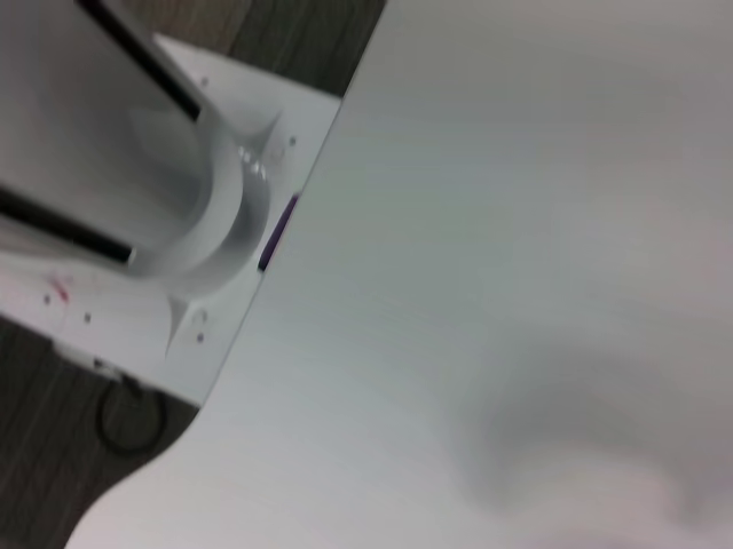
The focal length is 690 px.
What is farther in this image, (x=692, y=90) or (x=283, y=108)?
(x=283, y=108)

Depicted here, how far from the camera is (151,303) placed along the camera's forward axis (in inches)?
33.91

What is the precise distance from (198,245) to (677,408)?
0.604m

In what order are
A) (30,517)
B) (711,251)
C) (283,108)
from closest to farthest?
(711,251) < (283,108) < (30,517)

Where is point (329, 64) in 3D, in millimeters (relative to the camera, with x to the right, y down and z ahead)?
(-75, -352, 1156)

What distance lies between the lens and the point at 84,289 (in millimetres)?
883

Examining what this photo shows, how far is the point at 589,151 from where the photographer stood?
0.835ft

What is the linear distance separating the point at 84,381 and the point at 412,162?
41.41 inches

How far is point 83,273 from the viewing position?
0.888m

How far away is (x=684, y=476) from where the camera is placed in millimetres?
229

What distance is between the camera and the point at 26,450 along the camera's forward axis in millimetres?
1158

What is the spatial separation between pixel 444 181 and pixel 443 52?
53mm

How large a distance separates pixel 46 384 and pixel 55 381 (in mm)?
17

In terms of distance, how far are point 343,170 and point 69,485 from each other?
1.063 m

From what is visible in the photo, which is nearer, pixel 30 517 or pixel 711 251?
pixel 711 251

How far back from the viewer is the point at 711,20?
258 millimetres

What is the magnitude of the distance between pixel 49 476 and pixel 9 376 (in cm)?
18.5

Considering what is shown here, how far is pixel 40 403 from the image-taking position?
3.836ft

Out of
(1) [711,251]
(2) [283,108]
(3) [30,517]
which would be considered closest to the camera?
(1) [711,251]

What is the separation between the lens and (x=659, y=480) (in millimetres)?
230

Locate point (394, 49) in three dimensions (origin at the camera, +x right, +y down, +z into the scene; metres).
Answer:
(0.008, -0.089, 0.274)

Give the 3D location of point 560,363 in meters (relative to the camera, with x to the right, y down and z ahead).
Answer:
(0.065, 0.030, 0.241)

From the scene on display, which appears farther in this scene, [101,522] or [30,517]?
[30,517]
